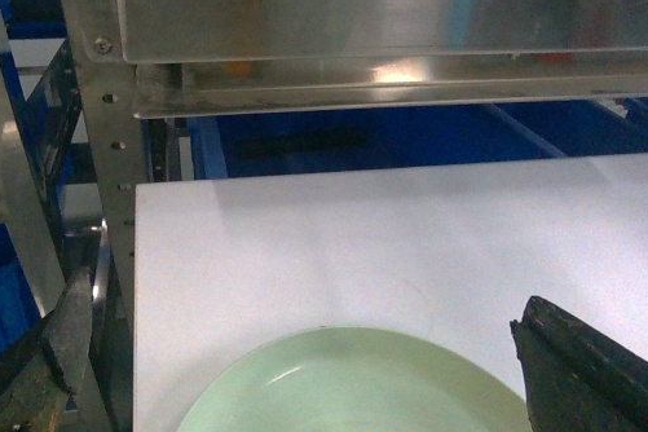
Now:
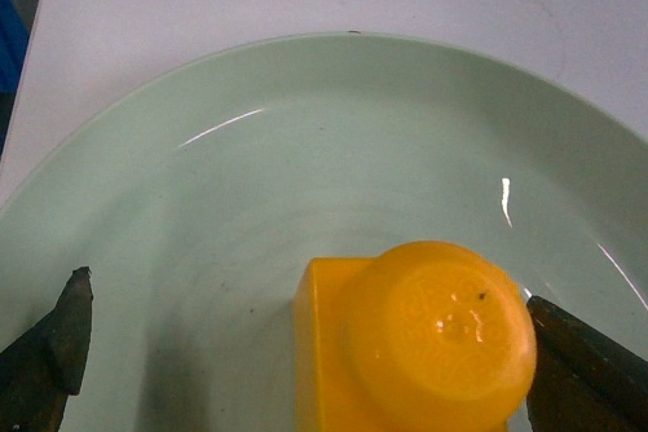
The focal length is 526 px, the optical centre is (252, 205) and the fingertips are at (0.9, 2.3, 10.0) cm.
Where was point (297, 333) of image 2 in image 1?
out of view
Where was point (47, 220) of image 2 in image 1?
out of view
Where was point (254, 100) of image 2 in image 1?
[277, 370]
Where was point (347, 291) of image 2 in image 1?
out of view
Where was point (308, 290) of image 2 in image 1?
out of view
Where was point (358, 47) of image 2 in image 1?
[327, 334]
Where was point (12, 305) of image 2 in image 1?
out of view
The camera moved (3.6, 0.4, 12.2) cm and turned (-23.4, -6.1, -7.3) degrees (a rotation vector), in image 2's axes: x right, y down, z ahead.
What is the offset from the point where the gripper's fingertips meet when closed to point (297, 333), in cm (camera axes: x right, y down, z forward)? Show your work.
Same point in image 1: out of view, so can't triangulate
Depth: about 10.8 cm
Right of the camera = (x - centre x) * depth / focal length = (297 - 252) * 10.8 / 526 = 0.9 cm
Down from the camera = (y - centre y) * depth / focal length = (333 - 205) * 10.8 / 526 = 2.6 cm
Offset = (right, down, depth) - fingertips = (0.9, 2.6, 10.8) - (0.9, 2.3, 10.0) = (0.0, 0.3, 0.8) cm
Would closing now pinch that exact spot? yes
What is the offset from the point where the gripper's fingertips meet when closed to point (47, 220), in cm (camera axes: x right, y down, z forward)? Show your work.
Same point in image 1: out of view, so can't triangulate
Depth: about 11.9 cm
Right of the camera = (x - centre x) * depth / focal length = (47 - 252) * 11.9 / 526 = -4.6 cm
Down from the camera = (y - centre y) * depth / focal length = (220 - 205) * 11.9 / 526 = 0.3 cm
Offset = (right, down, depth) - fingertips = (-4.6, 0.3, 11.9) - (0.9, 2.3, 10.0) = (-5.5, -2.0, 1.9) cm
Would closing now pinch that exact spot? no
